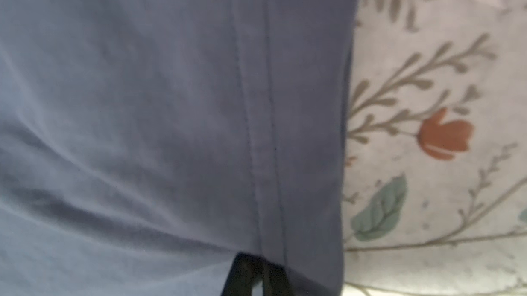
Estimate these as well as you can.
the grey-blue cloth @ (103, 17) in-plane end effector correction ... 36 mm left, 77 mm up
